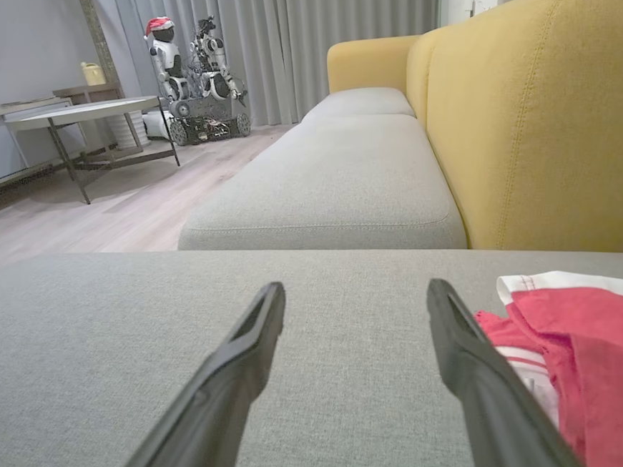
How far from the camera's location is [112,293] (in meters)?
0.432

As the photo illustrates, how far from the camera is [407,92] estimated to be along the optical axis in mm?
2452

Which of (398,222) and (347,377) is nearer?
(347,377)

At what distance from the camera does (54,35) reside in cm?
291.1

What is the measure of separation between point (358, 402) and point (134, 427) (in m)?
0.161

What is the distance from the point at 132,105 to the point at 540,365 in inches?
95.16

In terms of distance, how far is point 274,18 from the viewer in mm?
3467

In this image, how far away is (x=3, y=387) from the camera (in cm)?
31.0

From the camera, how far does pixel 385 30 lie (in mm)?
3336

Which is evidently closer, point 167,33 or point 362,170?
point 362,170

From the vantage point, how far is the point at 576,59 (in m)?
0.411

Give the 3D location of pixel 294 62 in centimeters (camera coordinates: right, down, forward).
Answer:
(-15.7, -165.6, 360.4)

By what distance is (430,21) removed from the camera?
10.595 ft

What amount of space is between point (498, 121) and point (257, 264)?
406mm

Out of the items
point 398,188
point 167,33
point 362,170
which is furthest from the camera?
point 167,33

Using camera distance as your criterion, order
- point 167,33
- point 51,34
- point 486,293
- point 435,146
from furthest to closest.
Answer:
point 167,33
point 51,34
point 435,146
point 486,293

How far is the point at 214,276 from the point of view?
0.435m

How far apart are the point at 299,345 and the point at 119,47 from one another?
4067mm

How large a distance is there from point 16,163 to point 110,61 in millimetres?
1360

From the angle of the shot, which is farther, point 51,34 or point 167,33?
point 167,33

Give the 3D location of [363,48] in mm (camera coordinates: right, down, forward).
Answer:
(384, -1339, 2644)

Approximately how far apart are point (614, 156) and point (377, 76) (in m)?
2.469

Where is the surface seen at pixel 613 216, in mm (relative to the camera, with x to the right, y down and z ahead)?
(439, -27, 466)
